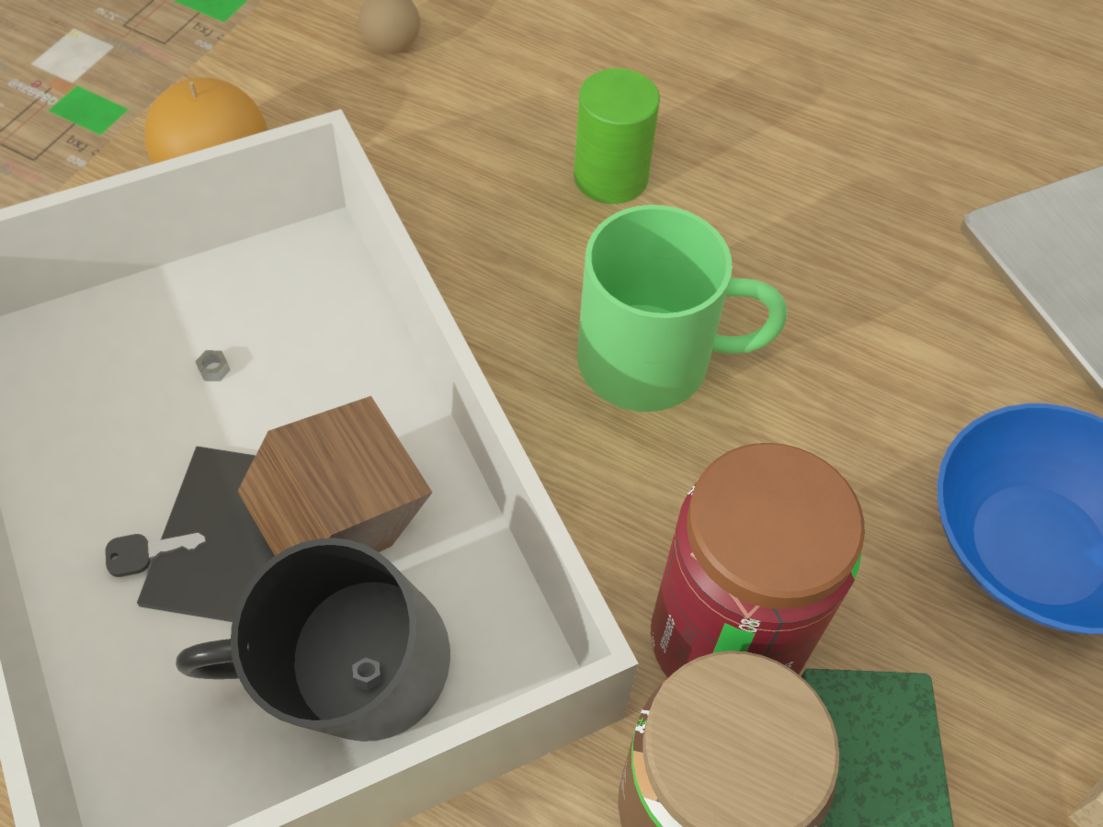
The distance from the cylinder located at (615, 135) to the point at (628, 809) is 40 centimetres.
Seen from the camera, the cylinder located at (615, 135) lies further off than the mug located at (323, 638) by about 13 centimetres.
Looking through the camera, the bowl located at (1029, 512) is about 65 centimetres away.
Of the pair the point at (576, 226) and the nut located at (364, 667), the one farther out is the point at (576, 226).
